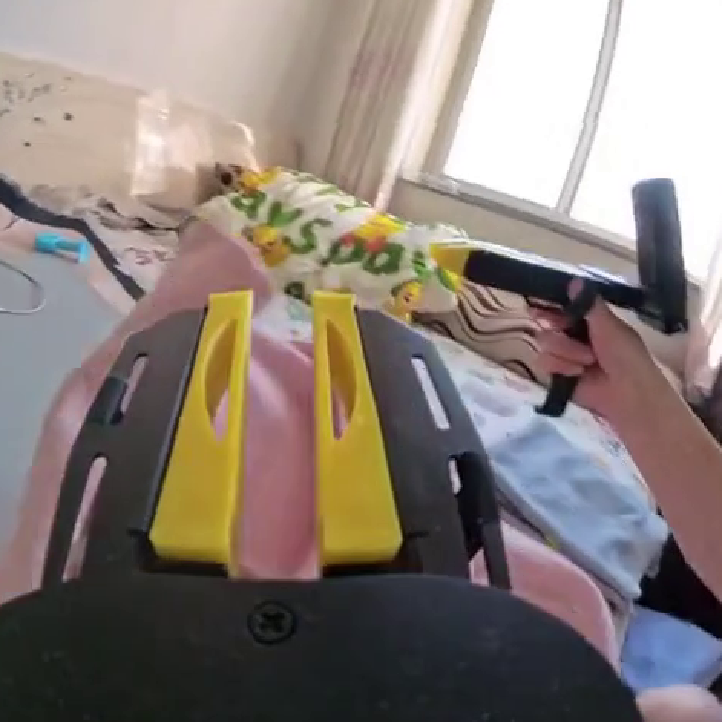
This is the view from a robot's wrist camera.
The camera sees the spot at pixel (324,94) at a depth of 273.6 cm.
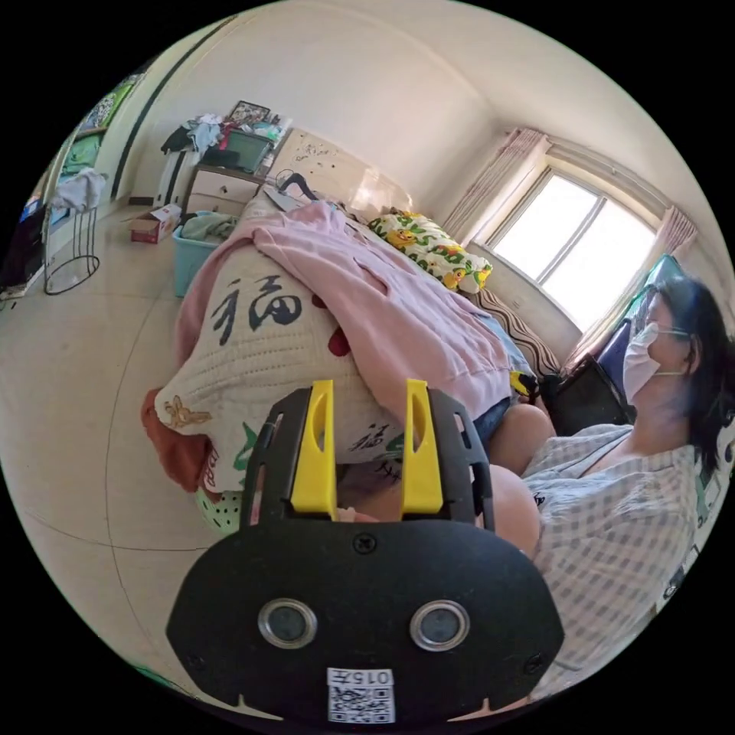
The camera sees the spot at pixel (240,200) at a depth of 134.4 cm.
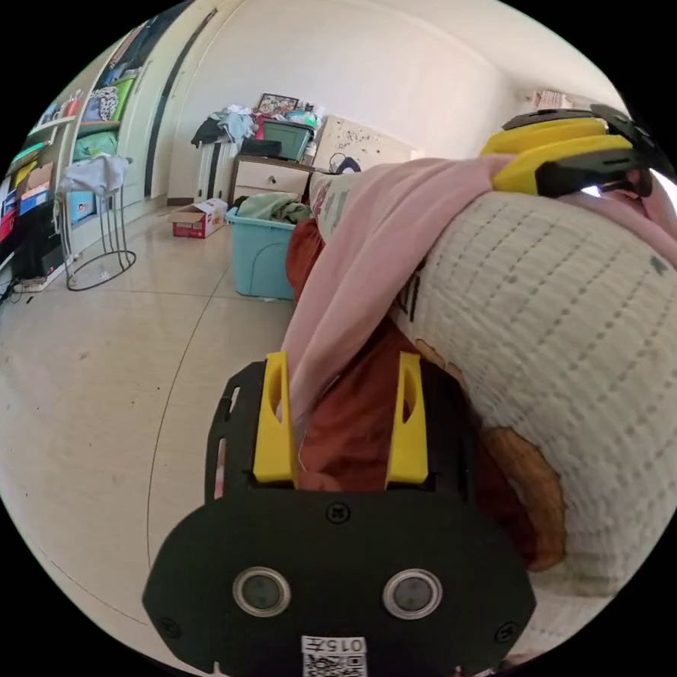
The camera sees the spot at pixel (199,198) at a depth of 147.0 cm.
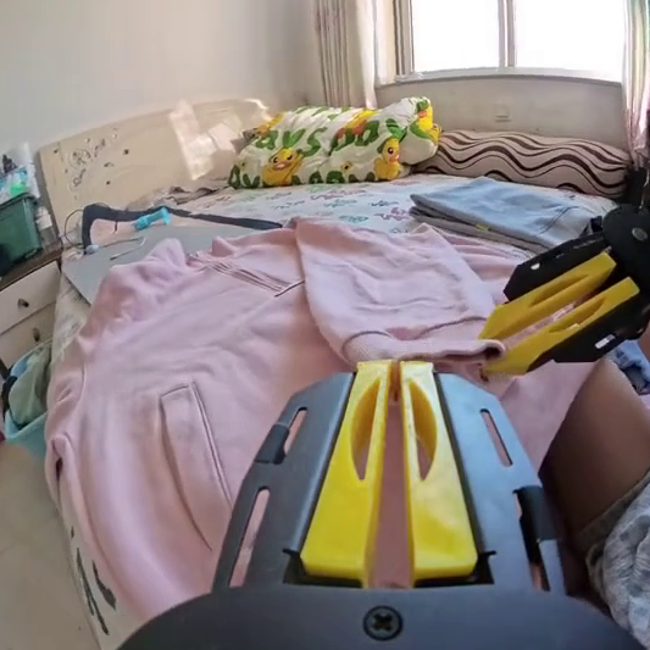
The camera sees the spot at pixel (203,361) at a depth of 43.7 cm.
